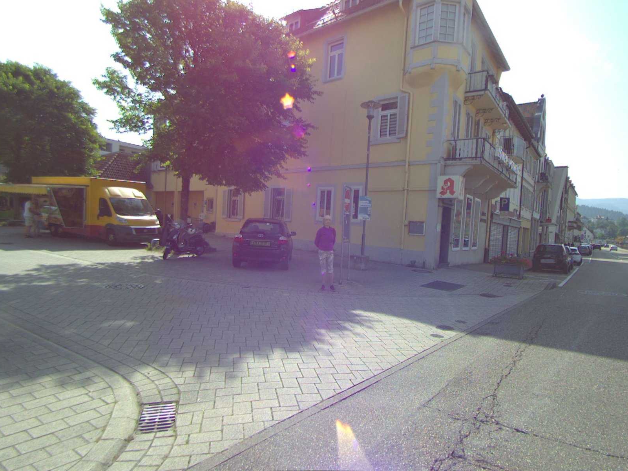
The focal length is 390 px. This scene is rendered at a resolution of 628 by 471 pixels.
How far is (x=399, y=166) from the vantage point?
51.8 ft

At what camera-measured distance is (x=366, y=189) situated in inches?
663

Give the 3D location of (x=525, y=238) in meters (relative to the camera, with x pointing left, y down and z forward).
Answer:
(-20.49, 0.21, 37.10)

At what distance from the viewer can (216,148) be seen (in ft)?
46.5

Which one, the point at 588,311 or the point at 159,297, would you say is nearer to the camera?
the point at 159,297

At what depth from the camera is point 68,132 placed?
24220mm

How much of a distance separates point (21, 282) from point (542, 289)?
13.0 m

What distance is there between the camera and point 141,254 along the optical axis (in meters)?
13.4

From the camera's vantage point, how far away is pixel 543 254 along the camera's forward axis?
20255 mm

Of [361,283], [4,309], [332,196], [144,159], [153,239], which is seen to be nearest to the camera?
[4,309]

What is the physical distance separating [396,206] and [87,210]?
1305 centimetres

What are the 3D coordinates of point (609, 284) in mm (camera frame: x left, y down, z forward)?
(-10287, 1632, 13322)

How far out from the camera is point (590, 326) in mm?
6453

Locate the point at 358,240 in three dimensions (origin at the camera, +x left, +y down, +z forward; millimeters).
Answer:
(-1973, 216, 17245)

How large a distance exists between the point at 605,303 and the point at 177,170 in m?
12.9

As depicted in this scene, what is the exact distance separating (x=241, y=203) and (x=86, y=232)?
8.29m

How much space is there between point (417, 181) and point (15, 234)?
1781cm

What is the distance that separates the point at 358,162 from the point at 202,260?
26.6ft

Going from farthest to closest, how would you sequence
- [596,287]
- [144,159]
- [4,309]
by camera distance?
[144,159] → [596,287] → [4,309]

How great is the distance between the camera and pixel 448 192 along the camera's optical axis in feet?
46.6

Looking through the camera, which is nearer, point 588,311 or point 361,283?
point 588,311

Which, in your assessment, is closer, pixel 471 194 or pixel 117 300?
pixel 117 300

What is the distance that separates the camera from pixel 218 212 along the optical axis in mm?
24112
